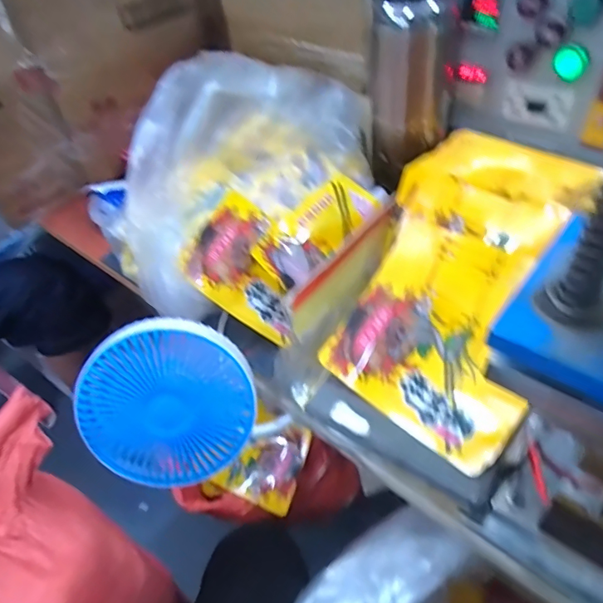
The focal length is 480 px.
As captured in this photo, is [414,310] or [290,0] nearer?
[414,310]

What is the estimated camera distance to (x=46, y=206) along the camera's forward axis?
81.5cm

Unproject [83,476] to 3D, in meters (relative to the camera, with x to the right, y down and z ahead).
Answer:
(-0.489, 0.392, 1.069)

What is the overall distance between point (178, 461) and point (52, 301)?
2.307ft

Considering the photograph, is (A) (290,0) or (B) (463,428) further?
(A) (290,0)

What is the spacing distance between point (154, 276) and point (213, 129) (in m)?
0.188

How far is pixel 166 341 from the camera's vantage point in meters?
0.438

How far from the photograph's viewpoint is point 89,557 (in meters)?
0.389

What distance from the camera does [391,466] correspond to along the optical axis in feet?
1.419

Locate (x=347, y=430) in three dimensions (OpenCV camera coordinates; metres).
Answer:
(0.042, 0.117, 0.433)

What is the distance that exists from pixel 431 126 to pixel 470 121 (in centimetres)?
6.0

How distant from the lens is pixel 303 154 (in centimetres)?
63.2

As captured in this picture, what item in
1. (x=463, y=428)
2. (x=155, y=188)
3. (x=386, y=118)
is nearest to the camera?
(x=463, y=428)

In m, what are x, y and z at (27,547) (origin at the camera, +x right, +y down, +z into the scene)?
(-0.211, 0.189, 0.367)

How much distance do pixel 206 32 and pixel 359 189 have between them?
480 millimetres

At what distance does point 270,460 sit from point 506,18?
60.6cm

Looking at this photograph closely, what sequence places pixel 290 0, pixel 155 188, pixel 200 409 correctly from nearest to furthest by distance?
1. pixel 200 409
2. pixel 155 188
3. pixel 290 0

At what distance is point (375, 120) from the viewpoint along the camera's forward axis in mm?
594

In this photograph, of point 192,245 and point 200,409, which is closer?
point 200,409

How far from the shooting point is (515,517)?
15.35 inches

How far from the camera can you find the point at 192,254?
1.778ft

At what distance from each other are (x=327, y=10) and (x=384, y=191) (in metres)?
0.277

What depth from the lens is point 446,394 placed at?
436 millimetres
